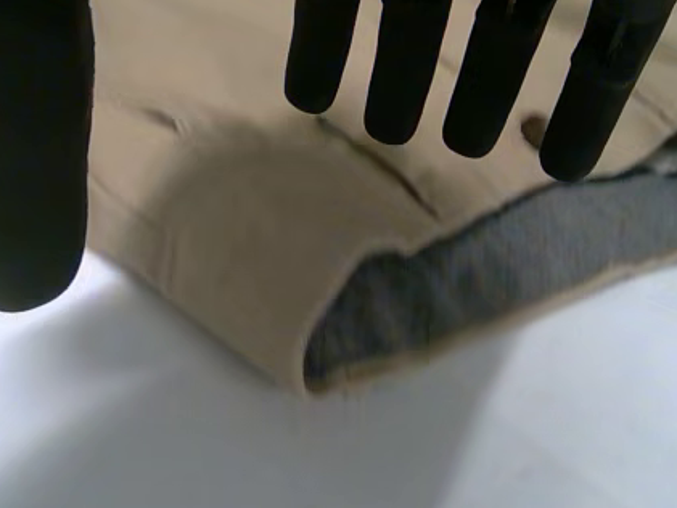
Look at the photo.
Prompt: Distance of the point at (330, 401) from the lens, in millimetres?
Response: 148

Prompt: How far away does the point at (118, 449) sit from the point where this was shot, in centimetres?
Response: 12.8

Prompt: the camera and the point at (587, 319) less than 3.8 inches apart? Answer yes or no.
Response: no

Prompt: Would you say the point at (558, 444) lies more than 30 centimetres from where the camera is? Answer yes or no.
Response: no

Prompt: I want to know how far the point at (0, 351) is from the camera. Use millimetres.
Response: 132

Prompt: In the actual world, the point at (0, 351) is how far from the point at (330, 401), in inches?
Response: 2.9

